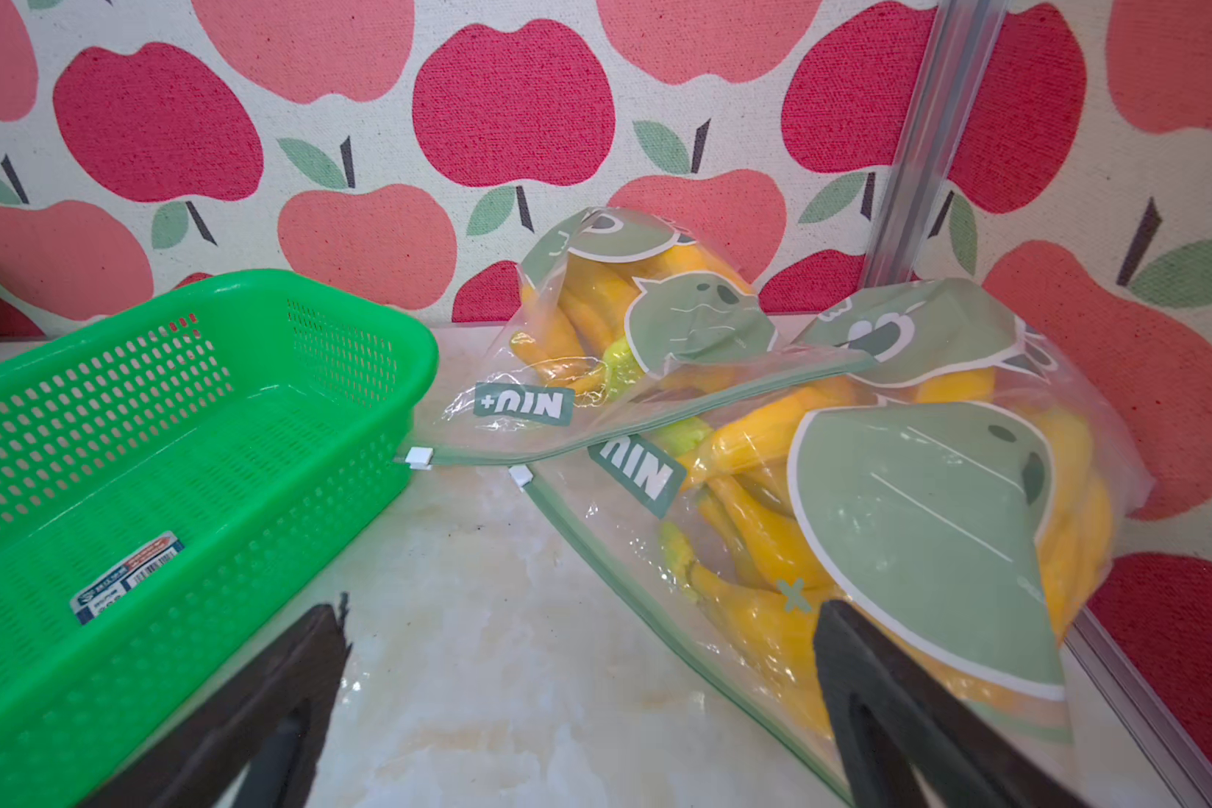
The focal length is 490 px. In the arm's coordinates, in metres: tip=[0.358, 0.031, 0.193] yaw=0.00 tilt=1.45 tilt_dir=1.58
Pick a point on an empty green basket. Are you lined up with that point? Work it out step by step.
Empty green basket: pixel (334, 301)
Where the gripper would land if lowered vertically: below the image
Error right in the image ≈ -0.188 m
Error up in the image ≈ 0.286 m
Image right, in the arm's axes = (cos(yaw), sin(yaw)) = (cos(0.00), sin(0.00)) = (1.000, 0.000)
Image up, in the arm's axes = (-sin(yaw), cos(yaw)) = (0.000, 1.000)
Move = error right × image right + error up × image up = -0.188 × (1.000, 0.000) + 0.286 × (0.000, 1.000) = (-0.188, 0.286) m
Goal = tip + move = (0.358, 0.031) + (-0.188, 0.286) = (0.170, 0.317) m
Length of the move = √((-0.188)² + 0.286²) = 0.342 m
Lined up (within 0.02 m)? 0.342 ≥ 0.02, so no
